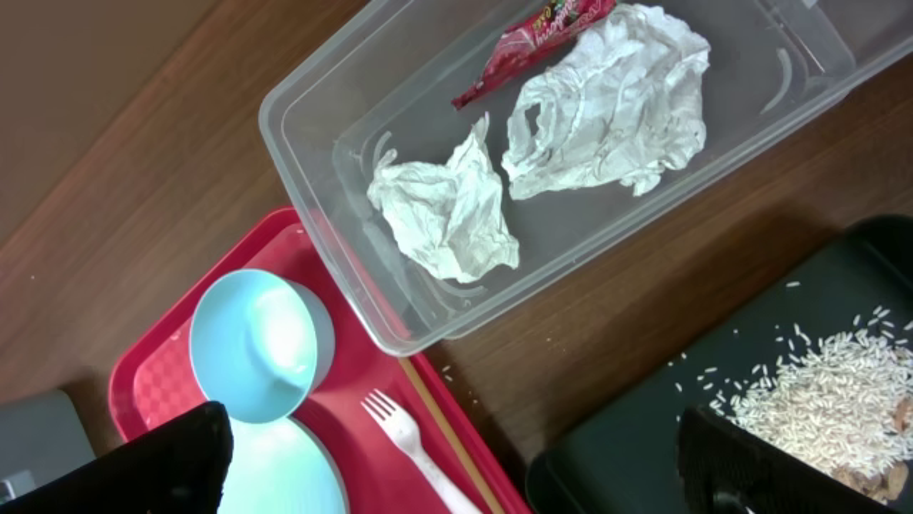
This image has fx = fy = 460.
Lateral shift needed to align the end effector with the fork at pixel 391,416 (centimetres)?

Something like 4.8 cm left.

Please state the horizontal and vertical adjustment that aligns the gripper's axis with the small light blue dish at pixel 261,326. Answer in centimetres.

Move 16.7 cm left and 15.0 cm down.

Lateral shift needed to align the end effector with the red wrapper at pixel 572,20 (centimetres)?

Something like 7.9 cm right.

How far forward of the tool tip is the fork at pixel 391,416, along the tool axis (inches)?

8.0 in along the approach axis.

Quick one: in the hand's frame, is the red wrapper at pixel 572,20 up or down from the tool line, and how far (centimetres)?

Go 8.6 cm up.

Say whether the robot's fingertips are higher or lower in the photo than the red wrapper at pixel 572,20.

The robot's fingertips are lower in the photo.

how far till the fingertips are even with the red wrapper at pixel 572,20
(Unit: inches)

About 10.9 in along the axis.

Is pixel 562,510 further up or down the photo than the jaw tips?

Pixel 562,510 is further down in the photo.

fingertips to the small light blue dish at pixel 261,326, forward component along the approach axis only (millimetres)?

Roughly 265 mm.

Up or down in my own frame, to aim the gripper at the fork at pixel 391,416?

Go down.

